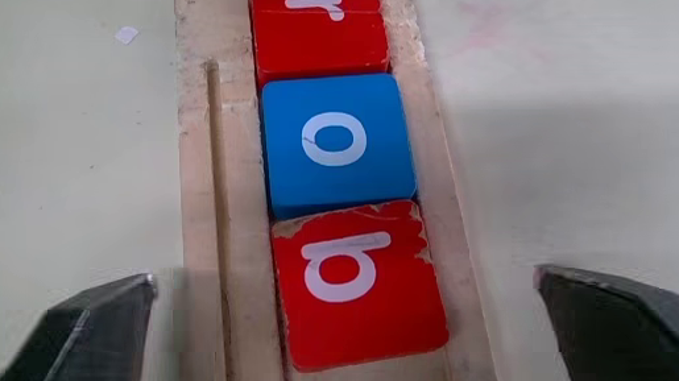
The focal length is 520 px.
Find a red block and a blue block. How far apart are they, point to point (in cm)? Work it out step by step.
Red block: pixel (360, 299), depth: about 9.9 cm
Blue block: pixel (336, 137), depth: about 11.2 cm
Difference across the image: about 3.4 cm
Depth difference = 11.2 - 9.9 = 1.3 cm
Distance = sqrt(difference across the image^2 + depth difference^2) = sqrt(3.4^2 + 1.3^2) = 3.6 cm
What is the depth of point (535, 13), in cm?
13.3
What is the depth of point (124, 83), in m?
0.13
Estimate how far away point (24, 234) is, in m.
0.12
